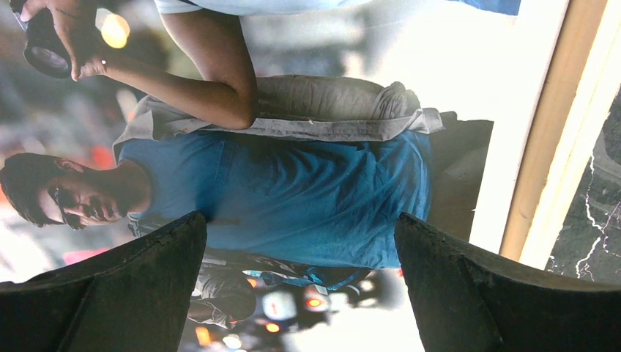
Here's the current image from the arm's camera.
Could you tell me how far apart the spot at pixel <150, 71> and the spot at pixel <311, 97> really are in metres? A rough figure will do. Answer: 0.06m
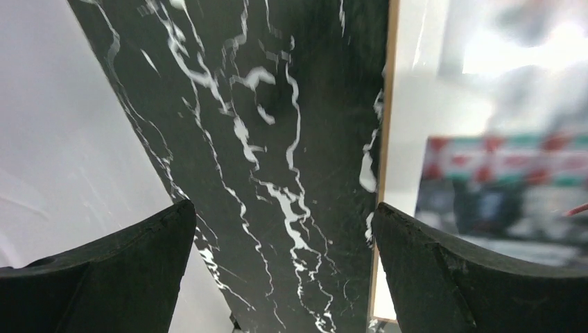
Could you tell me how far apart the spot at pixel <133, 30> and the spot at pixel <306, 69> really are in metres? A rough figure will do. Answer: 0.09m
